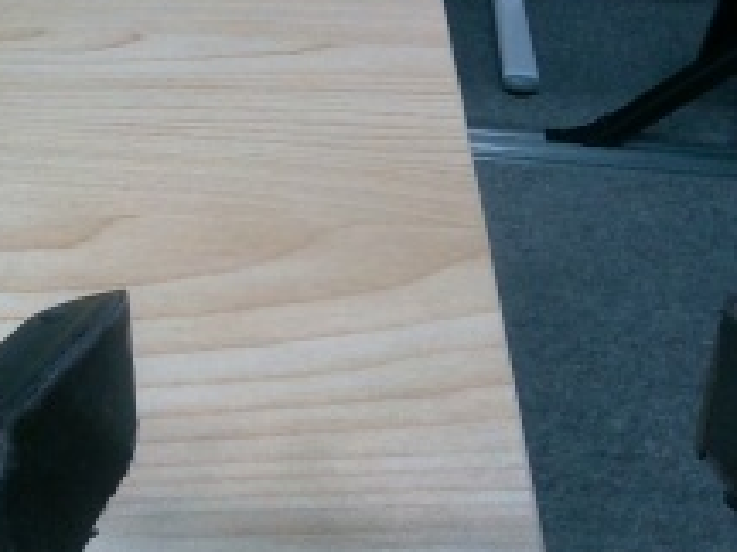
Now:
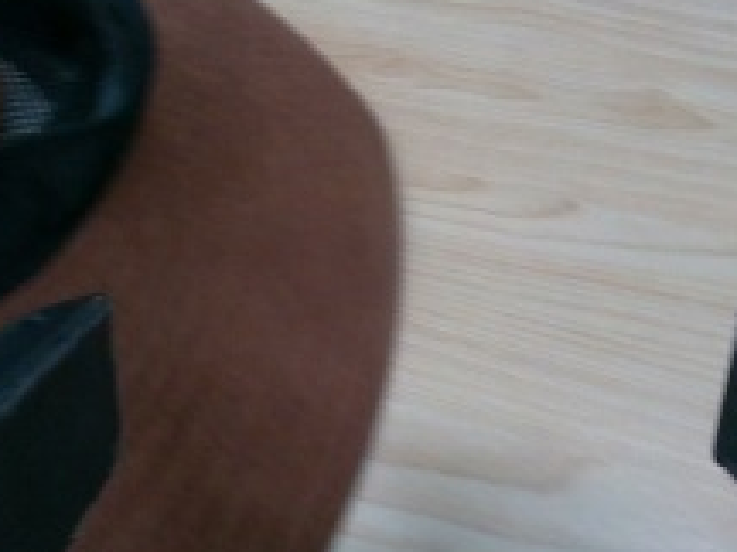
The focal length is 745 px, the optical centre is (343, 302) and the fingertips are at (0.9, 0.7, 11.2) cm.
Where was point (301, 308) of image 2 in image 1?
out of view
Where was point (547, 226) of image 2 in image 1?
[109, 54]
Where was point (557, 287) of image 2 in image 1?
[111, 95]
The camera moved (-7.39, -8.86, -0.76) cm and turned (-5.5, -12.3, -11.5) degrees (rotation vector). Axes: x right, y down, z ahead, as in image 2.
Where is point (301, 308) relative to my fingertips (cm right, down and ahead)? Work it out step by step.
Match in image 1: out of view, so can't triangulate
Depth ≈ 21.7 cm
Right of the camera = (x − centre x) × depth / focal length = (301 − 343) × 21.7 / 745 = -1.2 cm
Down from the camera = (y − centre y) × depth / focal length = (308 − 302) × 21.7 / 745 = 0.2 cm
From the fingertips = (right, down, depth) − fingertips = (-1.2, 0.2, 21.7) − (0.9, 0.7, 11.2) = (-2.1, -0.5, 10.5) cm
Between the fingers? no
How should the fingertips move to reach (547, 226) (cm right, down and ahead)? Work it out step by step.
Match in image 1: (109, 54)
Lens distortion: small
Without the rotation = (109, 54) rotated by (5.5, 12.3, 11.5) degrees = (330, -44)
Disparity in y = -44 − 226 = -270 px
Pixels from centre = -44 − 302 = -346 px
Depth = (focal length × move down − pixels from centre × move ahead) / disparity = (745 × (-8.86) − (-346) × (-0.76)) / (-270) = (-6600.7 − 262.96) / (-270) = -6863.66 / (-270) = 25.4 cm
Right of the camera = (x − centre x) × depth / focal length = (547 − 343) × 25.4 / 745 = 7.0 cm
Down from the camera = (y − centre y) × depth / focal length = (226 − 302) × 25.4 / 745 = -2.6 cm
From the fingertips = (right, down, depth) − fingertips = (7.0, -2.6, 25.4) − (0.9, 0.7, 11.2) = (6.1, -3.3, 14.2) cm
Between the fingers? no
